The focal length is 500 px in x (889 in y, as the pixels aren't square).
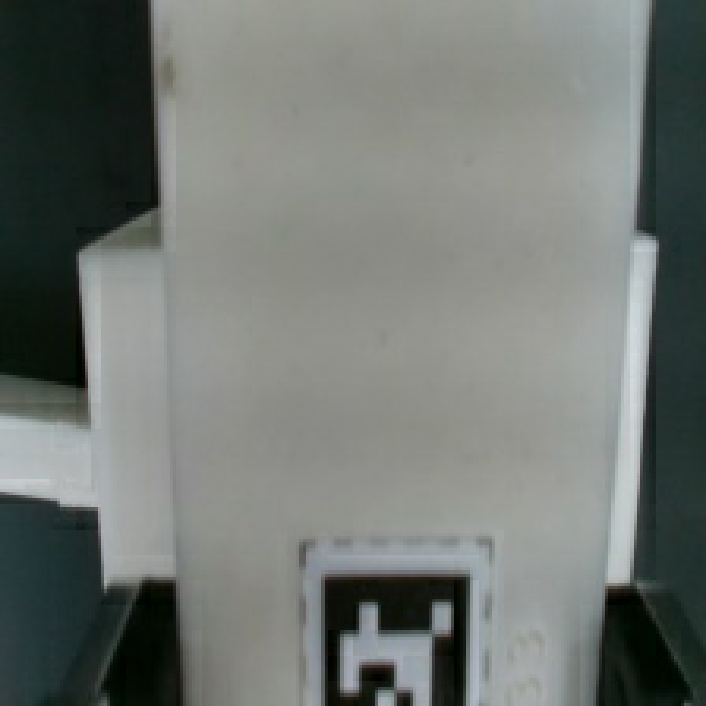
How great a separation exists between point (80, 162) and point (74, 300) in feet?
0.121

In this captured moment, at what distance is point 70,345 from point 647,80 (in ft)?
0.919

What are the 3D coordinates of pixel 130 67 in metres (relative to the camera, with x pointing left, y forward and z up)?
(0.101, 0.223, 0.070)

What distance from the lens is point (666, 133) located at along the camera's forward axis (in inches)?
9.24

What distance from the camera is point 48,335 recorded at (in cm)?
23.8

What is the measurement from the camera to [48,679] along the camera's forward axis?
0.848ft

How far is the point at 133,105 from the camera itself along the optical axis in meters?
0.226

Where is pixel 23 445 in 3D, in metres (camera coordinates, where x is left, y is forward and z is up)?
(0.150, 0.223, -0.025)

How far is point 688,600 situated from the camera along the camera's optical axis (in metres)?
0.268

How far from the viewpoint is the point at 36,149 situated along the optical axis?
227 millimetres

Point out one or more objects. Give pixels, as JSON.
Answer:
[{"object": "block", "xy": [395, 316]}]

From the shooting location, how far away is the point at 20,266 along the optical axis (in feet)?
0.765

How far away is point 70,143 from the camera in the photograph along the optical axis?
8.93 inches

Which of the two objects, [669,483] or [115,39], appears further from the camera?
[669,483]

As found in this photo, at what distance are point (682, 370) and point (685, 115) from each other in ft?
0.231

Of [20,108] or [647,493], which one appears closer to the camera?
[20,108]

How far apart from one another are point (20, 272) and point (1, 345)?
0.075ft
